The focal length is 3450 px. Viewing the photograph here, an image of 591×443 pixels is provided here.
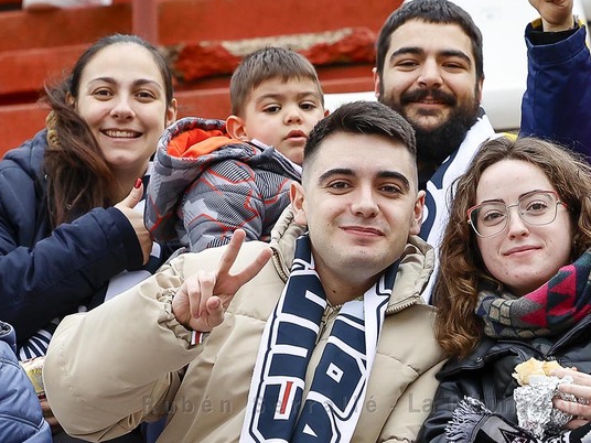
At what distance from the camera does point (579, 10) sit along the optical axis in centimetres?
889

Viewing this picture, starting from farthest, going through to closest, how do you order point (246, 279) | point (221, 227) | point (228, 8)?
point (228, 8)
point (221, 227)
point (246, 279)

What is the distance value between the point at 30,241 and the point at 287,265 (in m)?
1.12

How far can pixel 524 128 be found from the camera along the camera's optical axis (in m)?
6.99

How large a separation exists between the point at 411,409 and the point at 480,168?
1.66 ft

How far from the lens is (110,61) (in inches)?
290

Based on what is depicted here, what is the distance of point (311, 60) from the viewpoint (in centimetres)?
956

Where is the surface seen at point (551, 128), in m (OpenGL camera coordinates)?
(0.51, 0.19, -6.86)

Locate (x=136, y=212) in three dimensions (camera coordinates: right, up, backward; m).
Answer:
(-0.31, 0.02, -6.77)

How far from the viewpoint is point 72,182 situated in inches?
281

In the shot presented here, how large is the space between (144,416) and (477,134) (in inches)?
60.9

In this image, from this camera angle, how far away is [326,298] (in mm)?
5981

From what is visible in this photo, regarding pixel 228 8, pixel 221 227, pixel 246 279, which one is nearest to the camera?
pixel 246 279

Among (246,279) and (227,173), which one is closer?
(246,279)

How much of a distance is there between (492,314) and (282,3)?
4.52m

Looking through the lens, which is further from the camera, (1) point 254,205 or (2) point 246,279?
(1) point 254,205

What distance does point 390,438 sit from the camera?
5.79 meters

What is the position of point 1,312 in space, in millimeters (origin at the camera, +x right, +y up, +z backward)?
(-566, -175, -6669)

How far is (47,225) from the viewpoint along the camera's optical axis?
7075 mm

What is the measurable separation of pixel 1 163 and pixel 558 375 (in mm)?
2300

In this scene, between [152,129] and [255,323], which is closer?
[255,323]

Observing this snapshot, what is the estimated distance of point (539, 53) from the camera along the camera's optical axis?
6.72 meters

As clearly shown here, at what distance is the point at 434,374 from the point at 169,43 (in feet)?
14.3
